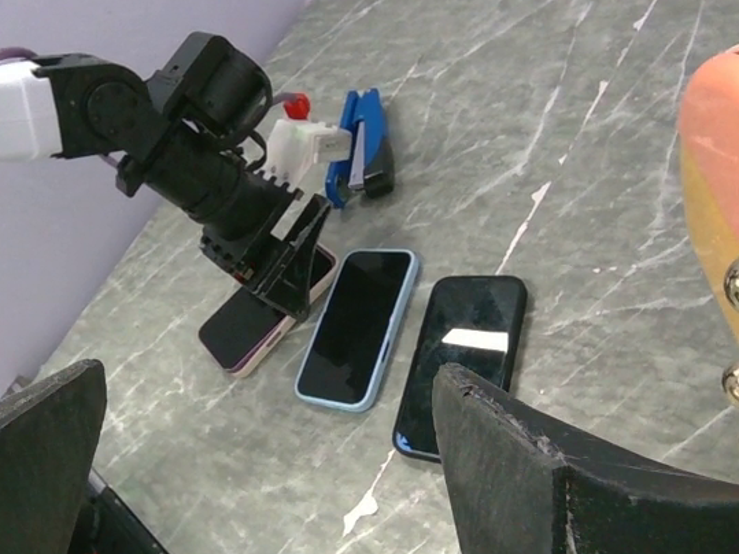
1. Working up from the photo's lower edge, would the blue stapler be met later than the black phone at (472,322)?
yes
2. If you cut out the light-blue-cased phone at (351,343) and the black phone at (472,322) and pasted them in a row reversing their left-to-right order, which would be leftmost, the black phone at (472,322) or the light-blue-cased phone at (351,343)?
the black phone
